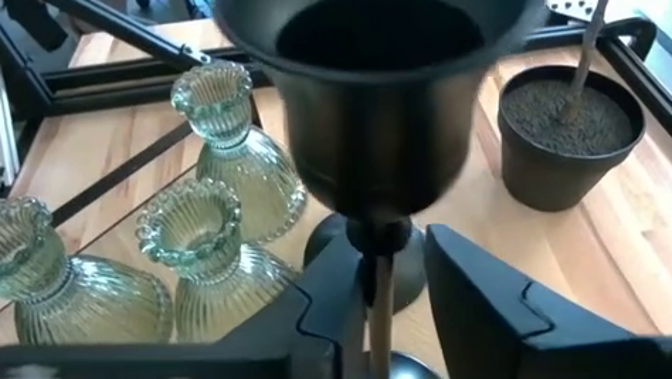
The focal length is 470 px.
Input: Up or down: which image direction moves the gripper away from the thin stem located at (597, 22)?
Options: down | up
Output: down
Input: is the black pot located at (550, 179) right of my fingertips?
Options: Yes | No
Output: Yes
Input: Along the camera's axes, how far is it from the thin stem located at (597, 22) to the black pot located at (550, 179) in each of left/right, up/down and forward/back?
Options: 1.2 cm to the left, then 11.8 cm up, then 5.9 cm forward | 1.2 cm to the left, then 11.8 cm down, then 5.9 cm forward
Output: 1.2 cm to the left, then 11.8 cm down, then 5.9 cm forward
